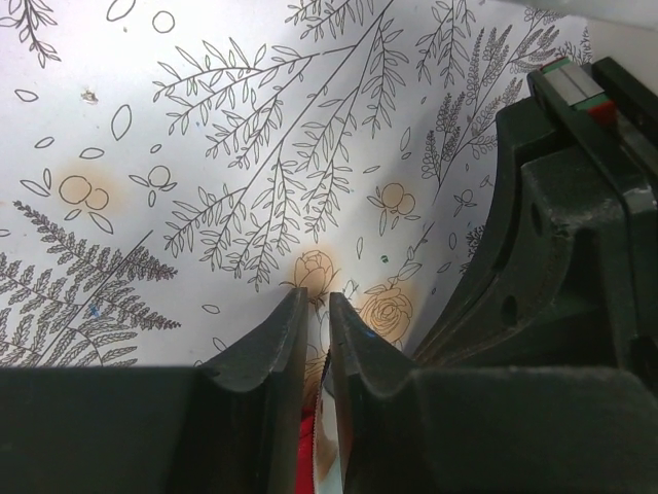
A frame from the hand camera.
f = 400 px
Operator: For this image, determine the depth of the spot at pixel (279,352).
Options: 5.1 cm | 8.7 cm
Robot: 8.7 cm
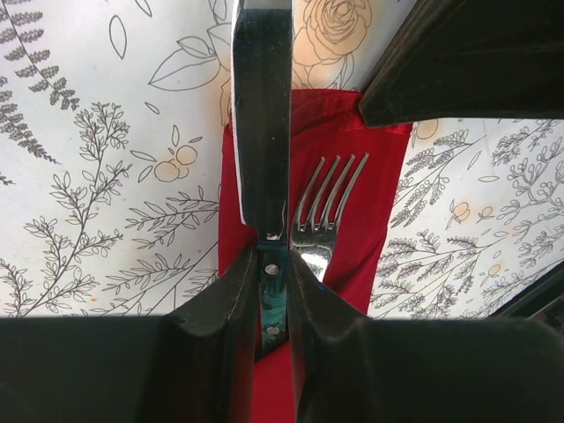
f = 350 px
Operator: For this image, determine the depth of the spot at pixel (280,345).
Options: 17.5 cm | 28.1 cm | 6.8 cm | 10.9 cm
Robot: 17.5 cm
